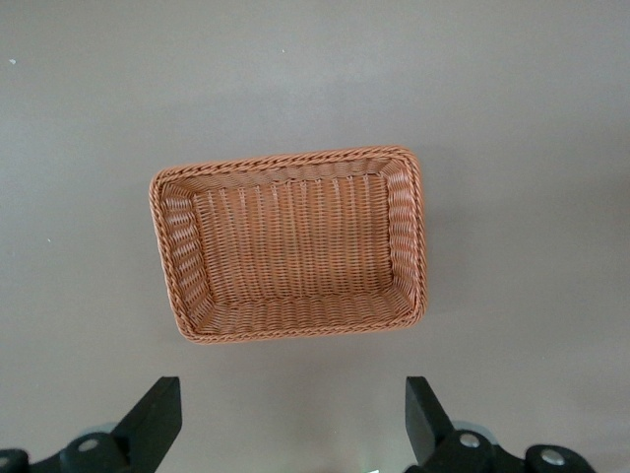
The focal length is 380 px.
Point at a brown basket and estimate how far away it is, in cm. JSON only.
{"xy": [283, 245], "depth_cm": 54.8}
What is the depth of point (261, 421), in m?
0.615
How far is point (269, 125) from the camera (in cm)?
51.3
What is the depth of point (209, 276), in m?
0.560
